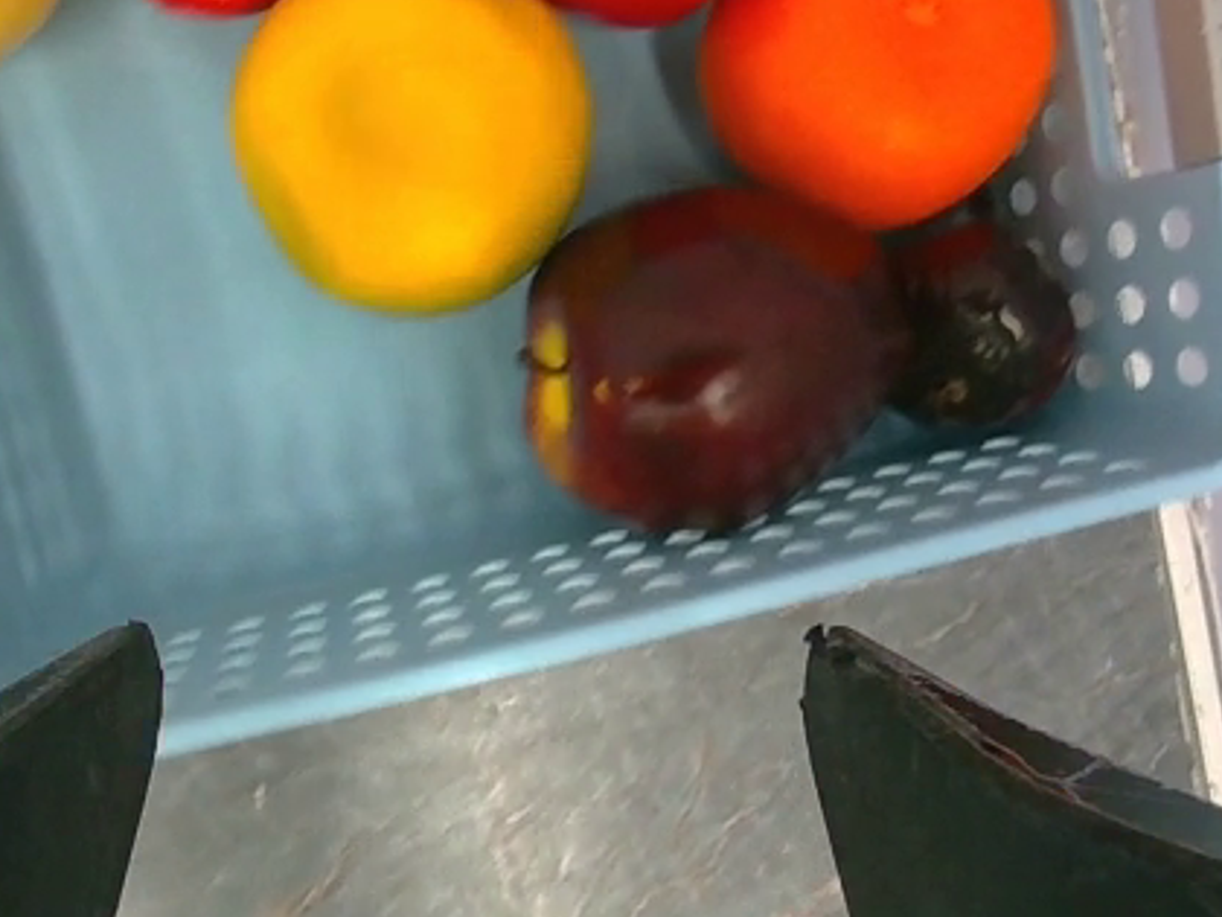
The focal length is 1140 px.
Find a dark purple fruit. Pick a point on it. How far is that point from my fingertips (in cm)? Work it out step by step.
Where the fingertips would meet: pixel (477, 642), depth ≈ 14.9 cm
Dark purple fruit: pixel (987, 312), depth ≈ 25.6 cm
Ahead = object depth − fingertip depth = 25.6 − 14.9 = 10.7 cm
Right of the fingertips ≈ 11.4 cm
Down from the fingertips ≈ -6.2 cm
Total distance = √(ahead² + right² + down²) = √(10.7² + 11.4² + (-6.2)²) = 16.8 cm
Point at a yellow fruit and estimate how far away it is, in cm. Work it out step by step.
Position in the image: (411, 88)
Edge pixels: (250, 43), (570, 217)
Size in pixels = √((570 − 250)² + (217 − 43)²) = 364 px
Actual size ≈ 7.3 cm
Depth = focal length × actual size / size in pixels = 1140 × 7.3 / 364 = 22.9 cm
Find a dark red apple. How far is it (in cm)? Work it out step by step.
Position in the image: (714, 336)
Edge pixels: (528, 366), (903, 349)
Size in pixels = √((903 − 528)² + (366 − 349)²) = 375 px
Actual size ≈ 8.2 cm
Depth = focal length × actual size / size in pixels = 1140 × 8.2 / 375 = 24.9 cm
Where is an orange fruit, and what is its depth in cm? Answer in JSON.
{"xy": [877, 59], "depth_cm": 23.7}
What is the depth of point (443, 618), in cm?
24.5
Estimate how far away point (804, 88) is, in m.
0.240
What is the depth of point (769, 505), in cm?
24.7
